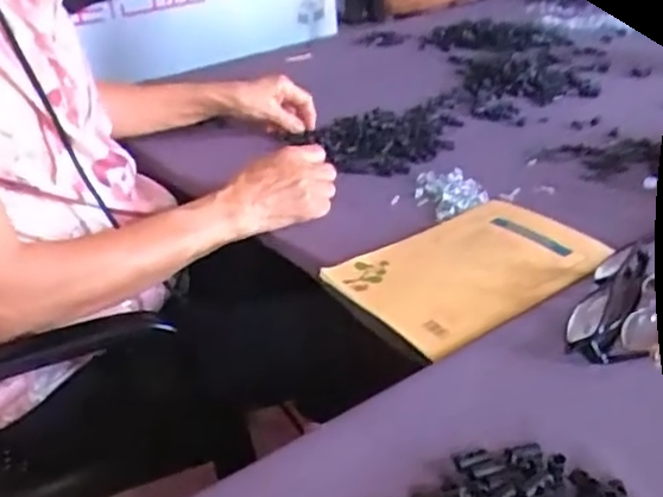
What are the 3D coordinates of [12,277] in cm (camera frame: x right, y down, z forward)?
(-23.1, 2.1, 50.1)

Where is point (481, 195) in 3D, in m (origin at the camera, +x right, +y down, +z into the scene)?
(0.155, -0.054, 0.712)

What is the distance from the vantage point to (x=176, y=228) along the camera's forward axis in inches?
24.15

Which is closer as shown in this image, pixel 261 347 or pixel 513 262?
pixel 513 262

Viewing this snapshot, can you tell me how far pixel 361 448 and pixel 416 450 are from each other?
3.0 centimetres

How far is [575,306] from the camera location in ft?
1.641

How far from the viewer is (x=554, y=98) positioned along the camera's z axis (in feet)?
3.342

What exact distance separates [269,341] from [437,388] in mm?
357

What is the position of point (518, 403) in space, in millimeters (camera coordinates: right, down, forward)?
(112, 93, 415)

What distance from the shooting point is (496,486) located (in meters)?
0.357

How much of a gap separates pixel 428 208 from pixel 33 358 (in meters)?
0.401

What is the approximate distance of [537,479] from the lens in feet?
1.140

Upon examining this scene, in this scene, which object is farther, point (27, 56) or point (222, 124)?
point (222, 124)

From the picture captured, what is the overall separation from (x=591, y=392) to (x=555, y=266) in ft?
0.550

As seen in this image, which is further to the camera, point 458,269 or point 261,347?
point 261,347

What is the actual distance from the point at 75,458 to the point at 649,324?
1.895 feet

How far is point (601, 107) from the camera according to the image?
97.3 centimetres

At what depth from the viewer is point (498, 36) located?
1253 millimetres

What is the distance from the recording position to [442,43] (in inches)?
51.13

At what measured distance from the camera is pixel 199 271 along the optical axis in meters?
0.686

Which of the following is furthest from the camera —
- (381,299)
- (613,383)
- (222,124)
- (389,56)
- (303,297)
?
(389,56)

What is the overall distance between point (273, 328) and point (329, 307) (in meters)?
0.064

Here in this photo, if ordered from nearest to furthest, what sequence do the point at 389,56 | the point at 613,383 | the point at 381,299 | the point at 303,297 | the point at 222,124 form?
the point at 613,383 < the point at 381,299 < the point at 303,297 < the point at 222,124 < the point at 389,56
